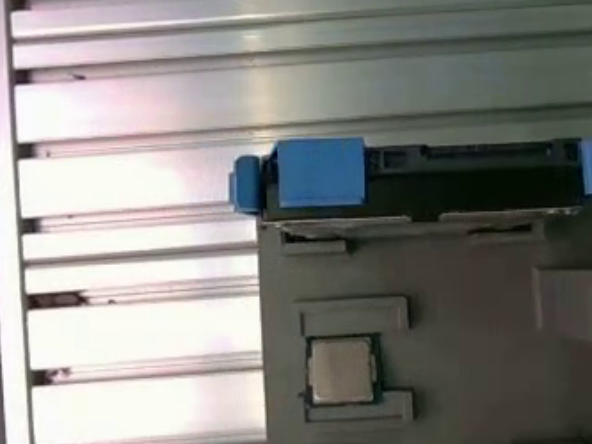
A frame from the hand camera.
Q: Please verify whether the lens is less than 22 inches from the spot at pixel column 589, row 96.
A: yes
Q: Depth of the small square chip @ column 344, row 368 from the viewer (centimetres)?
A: 35.3
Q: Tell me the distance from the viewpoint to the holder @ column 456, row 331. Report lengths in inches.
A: 14.0
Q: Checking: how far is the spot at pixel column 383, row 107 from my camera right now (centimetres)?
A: 37.5
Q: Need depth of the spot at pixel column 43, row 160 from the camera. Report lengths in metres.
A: 0.395
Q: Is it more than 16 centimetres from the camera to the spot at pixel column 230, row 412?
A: yes
